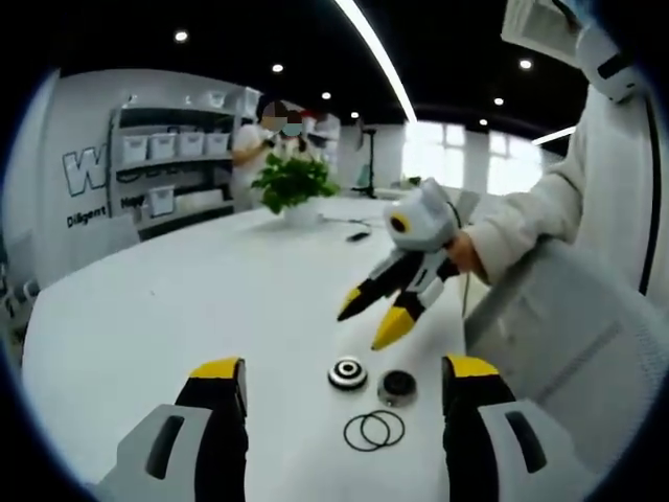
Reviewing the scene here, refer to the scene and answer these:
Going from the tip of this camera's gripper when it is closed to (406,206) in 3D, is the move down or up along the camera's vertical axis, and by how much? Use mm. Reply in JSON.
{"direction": "up", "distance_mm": 115}

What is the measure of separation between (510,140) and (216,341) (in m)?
5.491

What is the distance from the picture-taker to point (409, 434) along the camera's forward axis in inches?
6.21

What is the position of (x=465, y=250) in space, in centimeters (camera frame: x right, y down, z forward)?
(16.2, -0.8, 25.5)

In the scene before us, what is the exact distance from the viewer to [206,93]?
1.533 m

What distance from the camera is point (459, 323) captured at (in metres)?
0.323

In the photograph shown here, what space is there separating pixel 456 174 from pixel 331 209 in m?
3.869

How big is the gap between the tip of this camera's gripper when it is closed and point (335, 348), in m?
0.177

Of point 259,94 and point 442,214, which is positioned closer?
point 442,214

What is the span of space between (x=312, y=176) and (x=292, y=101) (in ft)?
11.832

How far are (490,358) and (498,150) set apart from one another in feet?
16.690

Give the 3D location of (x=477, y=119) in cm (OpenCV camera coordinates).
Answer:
(290.8, -292.0, 339.3)

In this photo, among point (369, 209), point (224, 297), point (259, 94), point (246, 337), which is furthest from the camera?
point (259, 94)

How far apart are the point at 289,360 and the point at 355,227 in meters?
0.722

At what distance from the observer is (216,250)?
0.625 meters

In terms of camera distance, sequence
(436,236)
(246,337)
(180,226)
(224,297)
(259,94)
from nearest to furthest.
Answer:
1. (436,236)
2. (246,337)
3. (224,297)
4. (180,226)
5. (259,94)

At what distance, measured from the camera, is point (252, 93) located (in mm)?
2079

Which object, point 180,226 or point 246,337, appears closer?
point 246,337

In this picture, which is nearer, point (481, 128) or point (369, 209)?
point (369, 209)

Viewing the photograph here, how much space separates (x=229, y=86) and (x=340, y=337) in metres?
3.299

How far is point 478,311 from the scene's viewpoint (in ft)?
1.050

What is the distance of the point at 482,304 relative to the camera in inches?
12.39

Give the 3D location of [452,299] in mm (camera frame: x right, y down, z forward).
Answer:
(220, 84, 394)

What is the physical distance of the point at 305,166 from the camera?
808 millimetres

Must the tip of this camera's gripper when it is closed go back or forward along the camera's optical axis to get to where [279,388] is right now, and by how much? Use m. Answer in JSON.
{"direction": "forward", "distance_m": 0.097}

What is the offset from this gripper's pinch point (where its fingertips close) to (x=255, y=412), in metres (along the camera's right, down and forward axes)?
(-0.092, 0.103, 0.061)

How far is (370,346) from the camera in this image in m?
0.285
